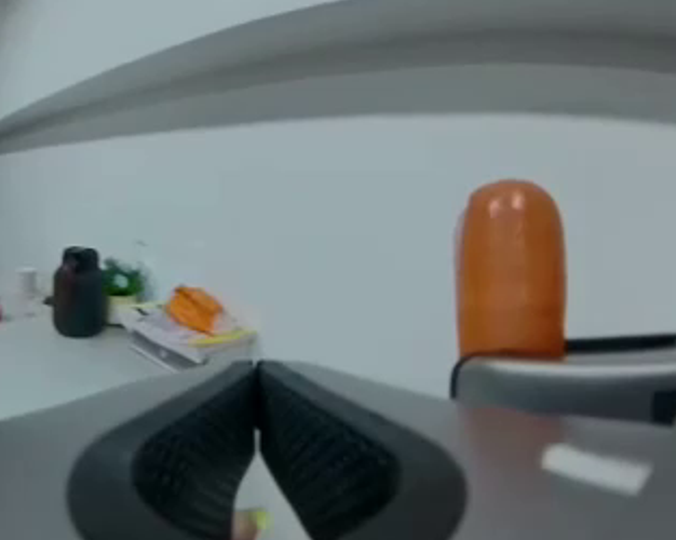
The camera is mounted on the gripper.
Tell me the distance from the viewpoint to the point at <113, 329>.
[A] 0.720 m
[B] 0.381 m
[A] 0.720 m

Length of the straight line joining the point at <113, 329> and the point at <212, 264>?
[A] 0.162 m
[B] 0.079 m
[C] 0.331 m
[C] 0.331 m

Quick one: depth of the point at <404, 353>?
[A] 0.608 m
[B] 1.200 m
[A] 0.608 m

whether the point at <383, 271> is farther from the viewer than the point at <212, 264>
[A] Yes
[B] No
[B] No

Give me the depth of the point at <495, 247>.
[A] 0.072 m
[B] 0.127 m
[B] 0.127 m

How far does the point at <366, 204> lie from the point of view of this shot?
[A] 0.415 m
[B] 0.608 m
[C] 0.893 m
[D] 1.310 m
[B] 0.608 m

